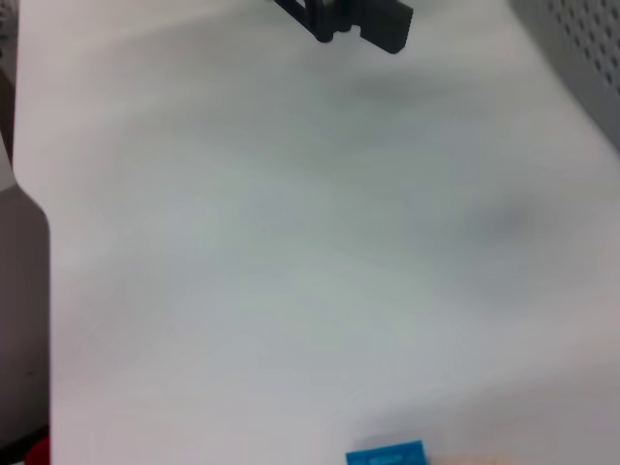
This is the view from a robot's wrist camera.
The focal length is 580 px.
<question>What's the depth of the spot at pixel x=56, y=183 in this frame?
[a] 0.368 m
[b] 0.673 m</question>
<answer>a</answer>
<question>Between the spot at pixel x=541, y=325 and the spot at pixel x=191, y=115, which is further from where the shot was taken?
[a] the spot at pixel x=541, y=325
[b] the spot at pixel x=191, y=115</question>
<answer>b</answer>
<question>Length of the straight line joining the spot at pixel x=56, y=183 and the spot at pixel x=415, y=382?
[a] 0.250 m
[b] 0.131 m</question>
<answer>a</answer>
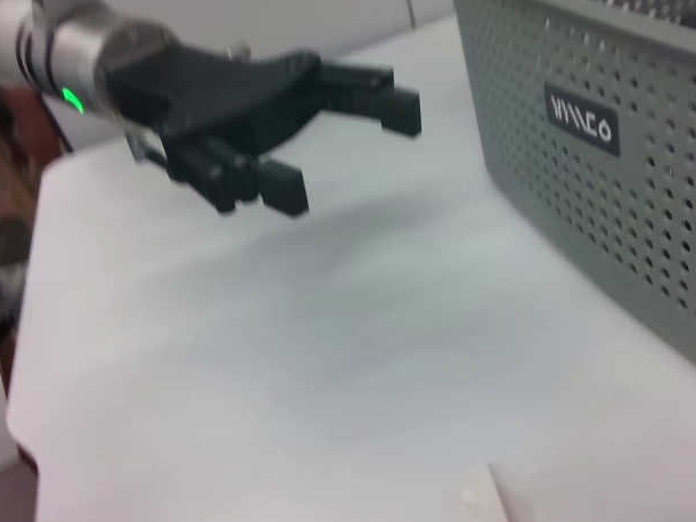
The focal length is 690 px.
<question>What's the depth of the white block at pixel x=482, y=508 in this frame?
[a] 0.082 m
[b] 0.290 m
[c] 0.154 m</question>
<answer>b</answer>
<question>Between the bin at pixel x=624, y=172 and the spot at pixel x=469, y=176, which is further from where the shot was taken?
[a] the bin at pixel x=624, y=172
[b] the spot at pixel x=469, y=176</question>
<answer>b</answer>
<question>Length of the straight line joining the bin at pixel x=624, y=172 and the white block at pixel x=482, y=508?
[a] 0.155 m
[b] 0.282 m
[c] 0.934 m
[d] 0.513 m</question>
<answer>a</answer>
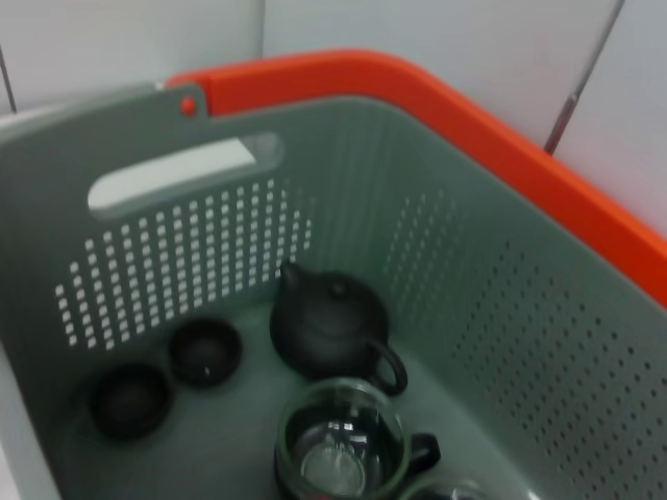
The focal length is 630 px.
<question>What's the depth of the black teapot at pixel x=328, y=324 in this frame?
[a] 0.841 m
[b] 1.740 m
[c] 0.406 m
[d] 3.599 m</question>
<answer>c</answer>
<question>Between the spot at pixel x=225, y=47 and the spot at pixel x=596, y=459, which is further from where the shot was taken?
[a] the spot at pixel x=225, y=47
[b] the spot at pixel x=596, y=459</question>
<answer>a</answer>
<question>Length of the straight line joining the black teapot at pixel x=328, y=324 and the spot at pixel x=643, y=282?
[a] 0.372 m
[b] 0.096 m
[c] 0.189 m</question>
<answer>c</answer>
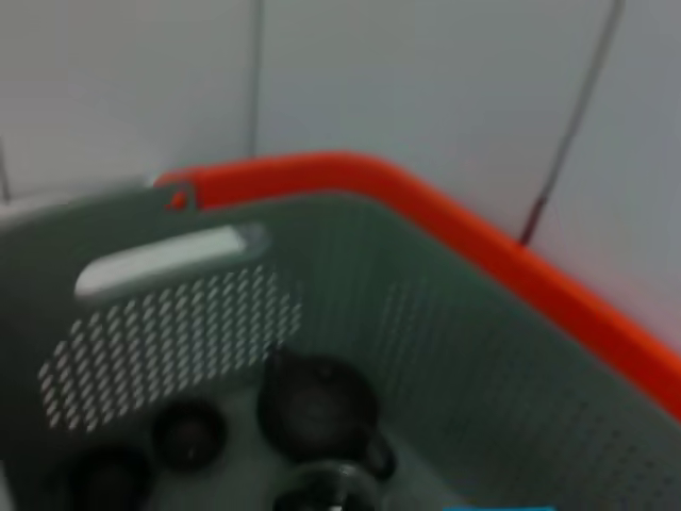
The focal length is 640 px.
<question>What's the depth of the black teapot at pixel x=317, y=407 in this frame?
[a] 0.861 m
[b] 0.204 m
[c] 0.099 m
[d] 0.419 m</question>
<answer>d</answer>
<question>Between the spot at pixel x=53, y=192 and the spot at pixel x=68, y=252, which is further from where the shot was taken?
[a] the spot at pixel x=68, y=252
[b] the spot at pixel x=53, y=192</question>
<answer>b</answer>
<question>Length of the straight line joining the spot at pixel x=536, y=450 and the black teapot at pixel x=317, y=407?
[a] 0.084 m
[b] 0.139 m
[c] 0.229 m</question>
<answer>b</answer>
